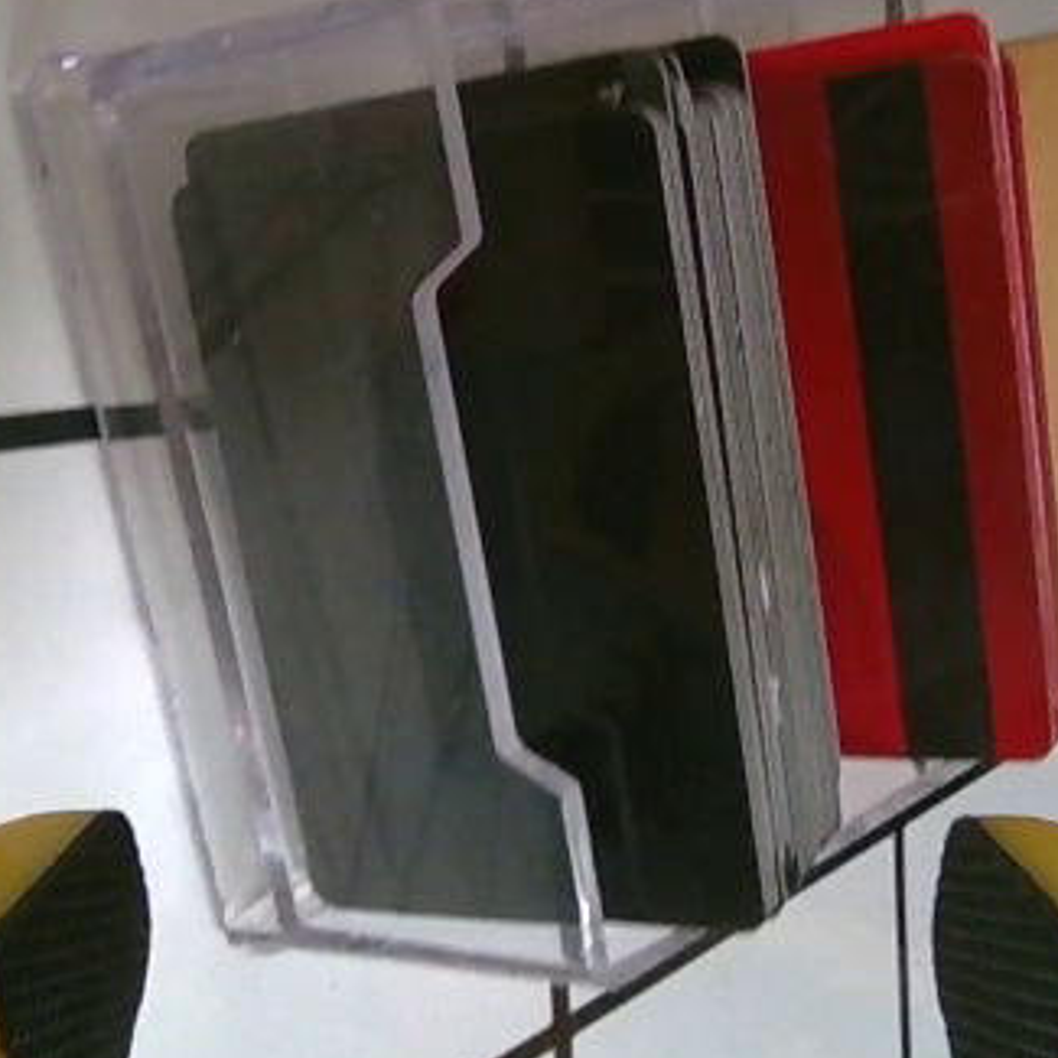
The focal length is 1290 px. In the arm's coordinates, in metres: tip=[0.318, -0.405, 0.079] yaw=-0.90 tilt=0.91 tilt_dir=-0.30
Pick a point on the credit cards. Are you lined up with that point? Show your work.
Credit cards: pixel (919, 398)
Spot straight below the gripper: (86, 716)
Error right in the picture ≈ 0.078 m
Error up in the picture ≈ 0.035 m
Picture right, in the arm's axes = (cos(yaw), sin(yaw)) = (cos(-0.90), sin(-0.90)) = (0.622, -0.783)
Picture up, in the arm's axes = (-sin(yaw), cos(yaw)) = (0.783, 0.622)
Move = error right · picture right + error up · picture up = 0.078 · (0.622, -0.783) + 0.035 · (0.783, 0.622) = (0.076, -0.039) m
New position = tip + move = (0.318, -0.405) + (0.076, -0.039) = (0.394, -0.444) m
Length of the move = √(0.076² + (-0.039)²) = 0.085 m
Lined up (within 0.02 m)? 0.085 ≥ 0.02, so no
